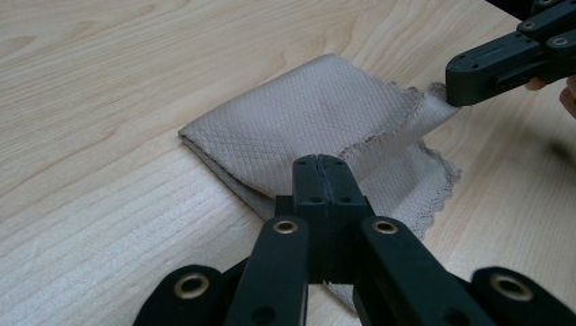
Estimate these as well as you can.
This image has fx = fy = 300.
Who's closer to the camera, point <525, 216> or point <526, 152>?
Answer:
Point <525, 216>
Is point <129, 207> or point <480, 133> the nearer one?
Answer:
Point <129, 207>
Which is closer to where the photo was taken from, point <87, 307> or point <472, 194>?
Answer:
Point <87, 307>
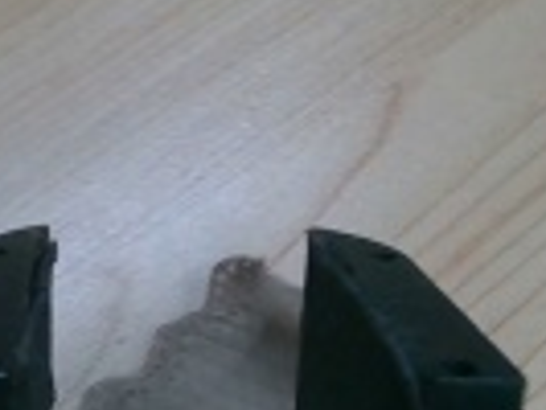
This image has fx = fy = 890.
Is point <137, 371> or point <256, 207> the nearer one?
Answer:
Point <137, 371>
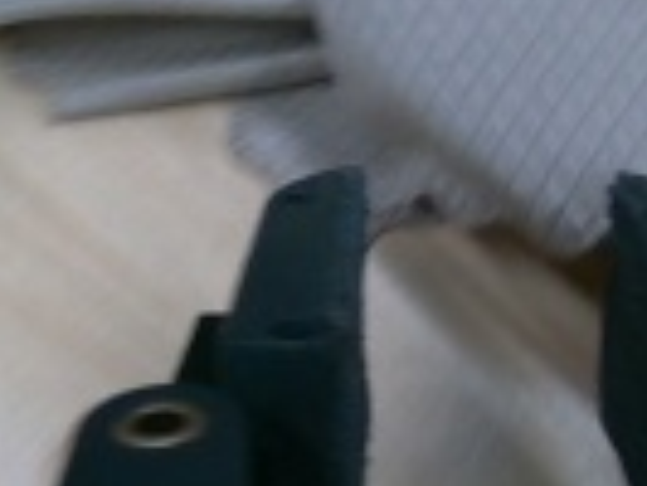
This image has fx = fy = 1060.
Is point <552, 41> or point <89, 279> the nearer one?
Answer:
Point <552, 41>
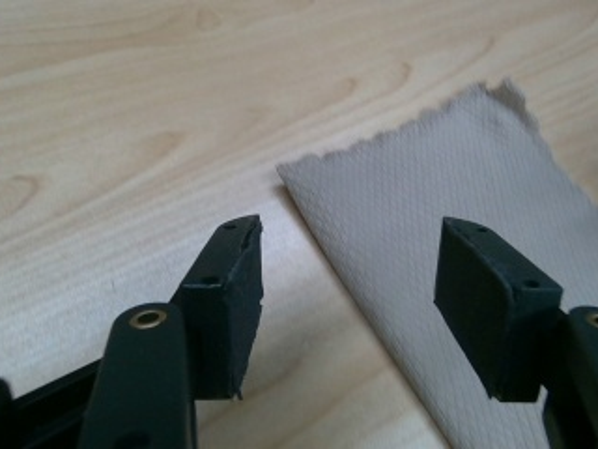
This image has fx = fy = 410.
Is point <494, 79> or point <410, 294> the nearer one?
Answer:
Point <410, 294>
